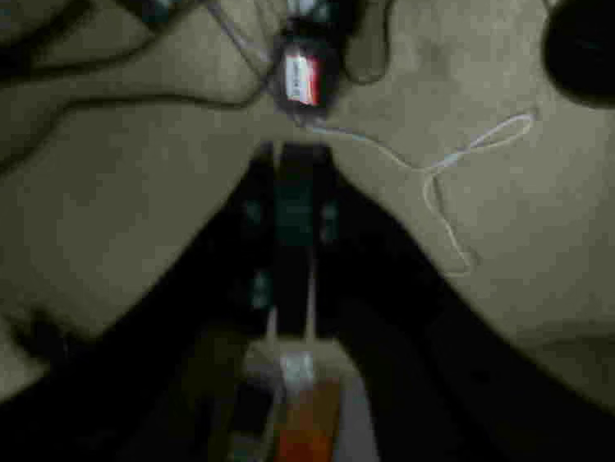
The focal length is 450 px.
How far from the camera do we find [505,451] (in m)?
0.048

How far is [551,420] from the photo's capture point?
52 millimetres

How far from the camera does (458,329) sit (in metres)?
0.065

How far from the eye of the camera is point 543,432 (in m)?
0.051

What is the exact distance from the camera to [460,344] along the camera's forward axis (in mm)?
63

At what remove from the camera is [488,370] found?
0.194 ft

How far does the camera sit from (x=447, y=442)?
0.057 metres

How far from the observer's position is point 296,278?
92mm

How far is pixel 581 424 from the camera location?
0.170 feet
